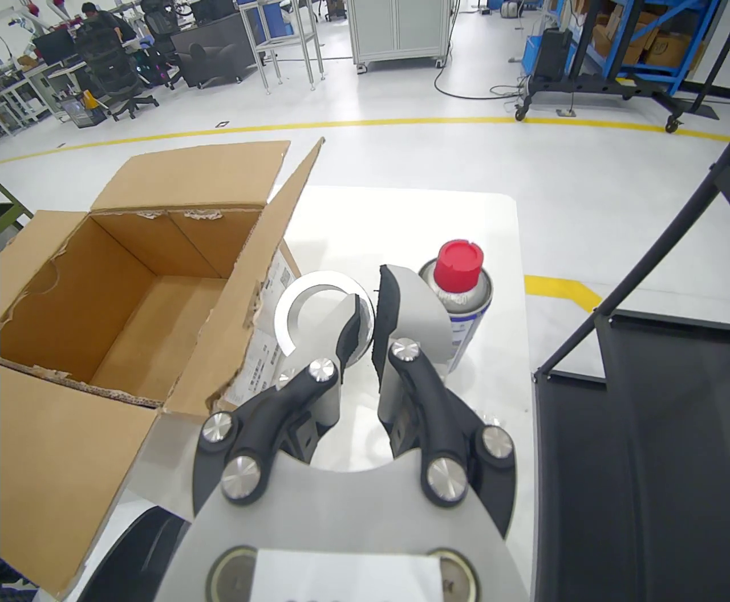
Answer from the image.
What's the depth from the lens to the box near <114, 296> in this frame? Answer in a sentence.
Measured from the camera, the box near <114, 296> is 16.9 in away.

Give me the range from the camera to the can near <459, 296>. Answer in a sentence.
The camera sees the can near <459, 296> at a depth of 8.2 in.

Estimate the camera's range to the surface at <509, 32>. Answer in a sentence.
The range from the camera to the surface at <509, 32> is 111.5 in.

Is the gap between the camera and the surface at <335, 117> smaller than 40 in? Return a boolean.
false

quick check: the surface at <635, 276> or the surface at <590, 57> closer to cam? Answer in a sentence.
Between the surface at <635, 276> and the surface at <590, 57>, the one closer to the camera is the surface at <635, 276>.

